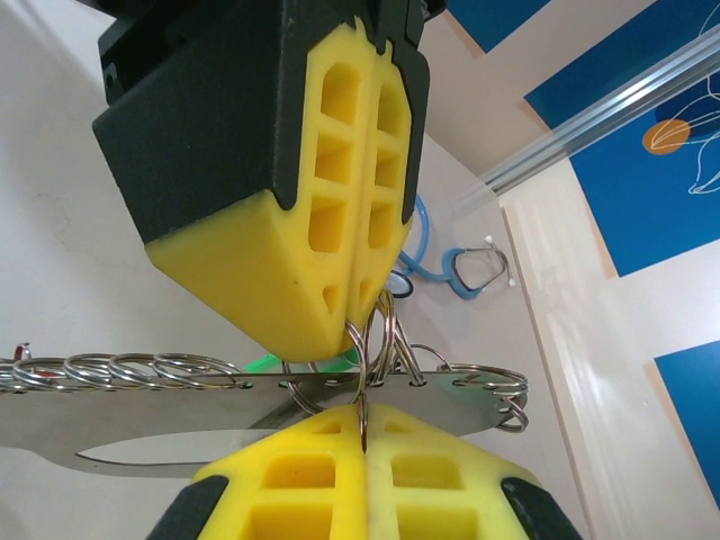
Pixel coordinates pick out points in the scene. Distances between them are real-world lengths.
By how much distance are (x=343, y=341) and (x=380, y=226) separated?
0.028 m

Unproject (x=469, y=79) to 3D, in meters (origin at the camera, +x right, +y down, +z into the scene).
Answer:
(0.172, -0.294, 0.678)

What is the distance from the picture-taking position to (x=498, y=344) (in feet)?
1.833

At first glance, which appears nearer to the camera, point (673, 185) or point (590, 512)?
point (590, 512)

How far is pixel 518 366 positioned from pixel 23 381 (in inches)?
21.96

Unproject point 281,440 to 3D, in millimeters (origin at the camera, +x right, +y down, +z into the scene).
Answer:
(-13, 29, 74)

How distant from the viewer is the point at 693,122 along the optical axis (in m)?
0.640

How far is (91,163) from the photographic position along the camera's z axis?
27.2cm

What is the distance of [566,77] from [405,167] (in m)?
0.711

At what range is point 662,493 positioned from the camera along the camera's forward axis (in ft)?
1.678

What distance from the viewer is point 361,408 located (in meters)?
0.086

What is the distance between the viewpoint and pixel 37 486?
7.47 inches

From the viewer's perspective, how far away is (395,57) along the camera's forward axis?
9.6cm

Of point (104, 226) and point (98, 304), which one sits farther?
point (104, 226)

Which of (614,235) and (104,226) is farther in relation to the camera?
(614,235)

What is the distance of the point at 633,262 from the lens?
0.629 m

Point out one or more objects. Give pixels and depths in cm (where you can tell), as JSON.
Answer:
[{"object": "keyring", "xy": [150, 368]}, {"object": "blue stethoscope", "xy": [450, 264], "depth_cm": 54.4}]

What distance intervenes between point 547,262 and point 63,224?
68.1 centimetres
